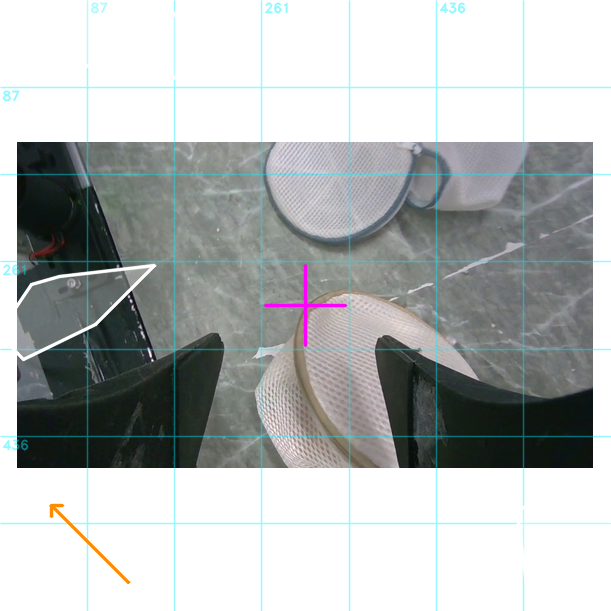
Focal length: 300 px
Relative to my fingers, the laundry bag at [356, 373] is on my right.
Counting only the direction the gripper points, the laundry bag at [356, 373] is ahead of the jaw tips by 0.2 in.
